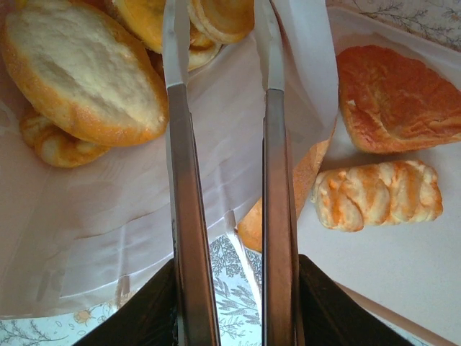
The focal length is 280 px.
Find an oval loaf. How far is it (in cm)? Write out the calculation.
Position in the image: (83, 73)
Edge pixels: (50, 120), (120, 26)
Size in pixels = sqrt((120 - 50)**2 + (120 - 26)**2) = 117 px
Physical size ~ 9.0 cm
Distance = focal length * physical size / size in pixels = 280 * 9.0 / 117 = 21.5 cm
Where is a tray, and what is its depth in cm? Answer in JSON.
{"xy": [403, 280], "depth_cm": 28.2}
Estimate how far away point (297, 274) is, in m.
0.079
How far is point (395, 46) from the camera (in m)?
0.292
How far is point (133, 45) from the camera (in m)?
0.212
